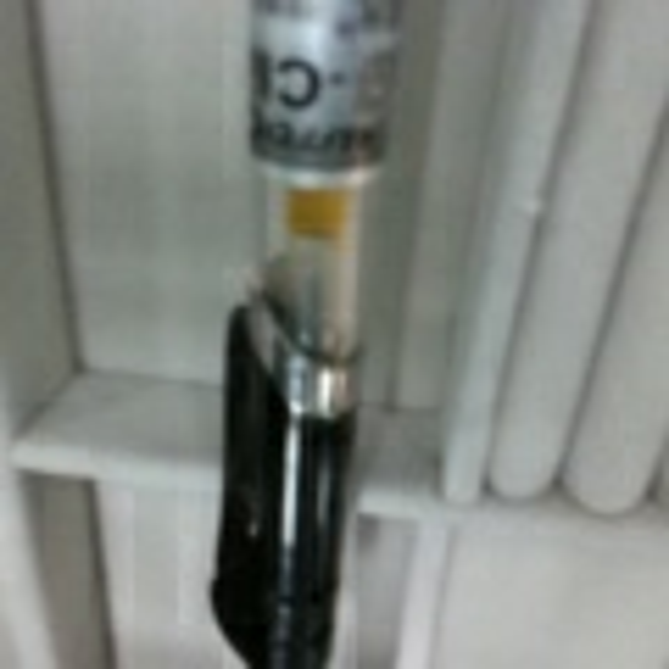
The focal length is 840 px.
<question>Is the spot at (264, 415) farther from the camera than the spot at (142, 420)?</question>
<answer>No.</answer>
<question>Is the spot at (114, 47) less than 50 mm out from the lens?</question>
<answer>No.</answer>
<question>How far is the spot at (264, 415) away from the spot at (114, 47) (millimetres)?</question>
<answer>44</answer>
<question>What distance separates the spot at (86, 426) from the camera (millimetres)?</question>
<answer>107</answer>
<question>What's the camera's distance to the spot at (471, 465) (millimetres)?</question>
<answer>96</answer>
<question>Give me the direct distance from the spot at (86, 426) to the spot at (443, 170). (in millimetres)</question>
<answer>54</answer>
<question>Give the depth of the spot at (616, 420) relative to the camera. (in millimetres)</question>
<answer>93</answer>
